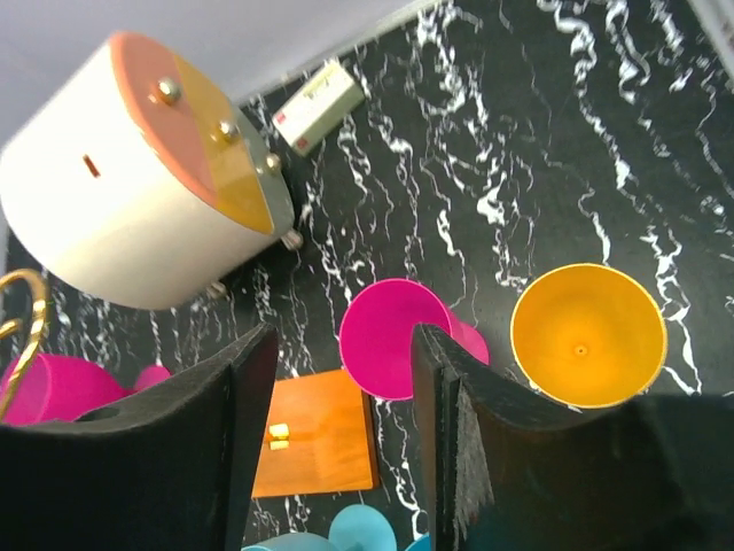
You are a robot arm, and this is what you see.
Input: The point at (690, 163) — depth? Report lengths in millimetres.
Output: Around 403 millimetres.
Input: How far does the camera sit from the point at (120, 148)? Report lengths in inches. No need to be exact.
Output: It's 14 inches away.
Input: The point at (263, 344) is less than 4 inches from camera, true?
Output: No.
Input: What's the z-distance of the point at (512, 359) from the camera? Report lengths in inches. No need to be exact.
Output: Around 17 inches.
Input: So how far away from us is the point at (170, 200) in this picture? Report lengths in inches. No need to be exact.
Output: Depth: 15 inches.
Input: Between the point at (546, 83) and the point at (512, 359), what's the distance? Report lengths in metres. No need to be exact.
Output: They're about 0.29 metres apart.
